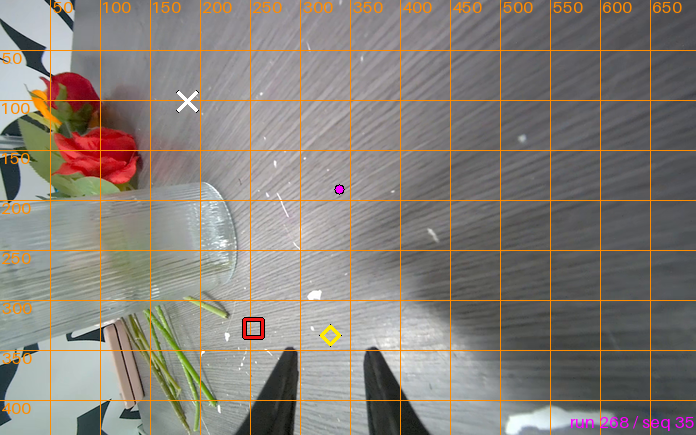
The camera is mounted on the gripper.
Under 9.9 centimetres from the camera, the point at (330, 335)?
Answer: Nope.
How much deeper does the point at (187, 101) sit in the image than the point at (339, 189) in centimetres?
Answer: 8.2 centimetres.
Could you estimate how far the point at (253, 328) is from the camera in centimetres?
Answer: 20.0 centimetres.
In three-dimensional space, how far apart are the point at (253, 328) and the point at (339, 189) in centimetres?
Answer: 14.2 centimetres.
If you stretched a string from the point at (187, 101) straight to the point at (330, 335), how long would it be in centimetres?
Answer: 20.9 centimetres.
